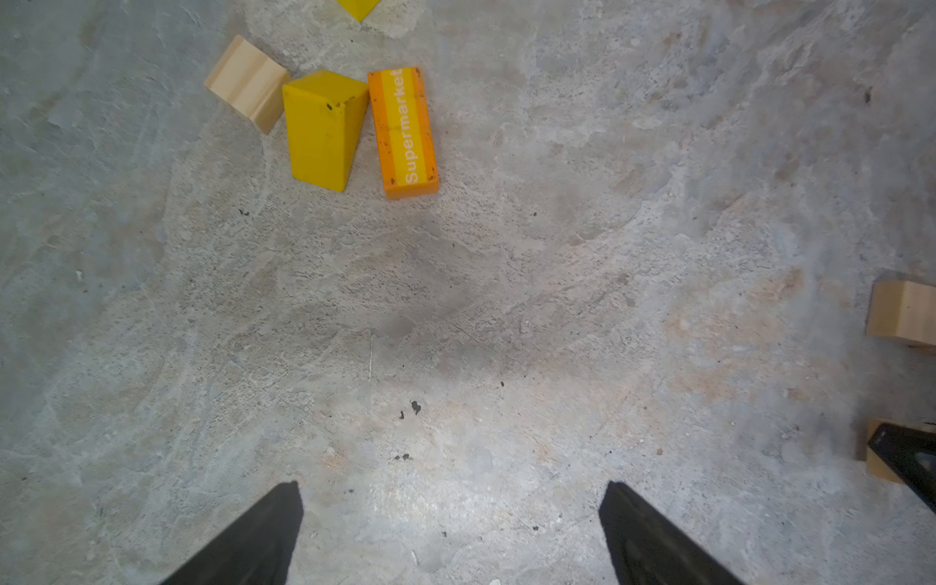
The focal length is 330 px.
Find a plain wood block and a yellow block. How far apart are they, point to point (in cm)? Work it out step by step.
Plain wood block: pixel (248, 78), depth ≈ 16.5 cm
Yellow block: pixel (323, 100), depth ≈ 15.2 cm
Gap in the image plane ≈ 4.6 cm
Depth gap = 16.5 − 15.2 = 1.3 cm
Total distance = √(gap in the image plane² + depth gap²) = √(4.6² + 1.3²) = 4.8 cm
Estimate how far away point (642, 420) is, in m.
0.188
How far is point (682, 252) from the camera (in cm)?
19.1
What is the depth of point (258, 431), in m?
0.176
